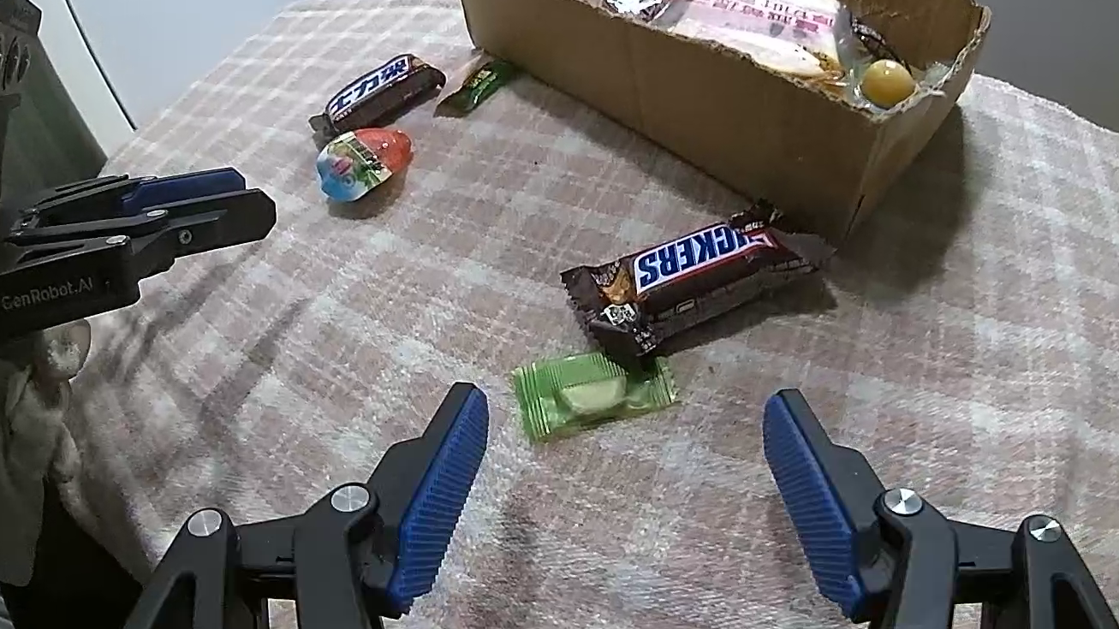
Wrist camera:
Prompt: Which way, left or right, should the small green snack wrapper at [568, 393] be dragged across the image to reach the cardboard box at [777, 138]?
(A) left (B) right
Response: (B) right

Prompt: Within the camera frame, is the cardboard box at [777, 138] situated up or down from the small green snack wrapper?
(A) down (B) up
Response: (B) up

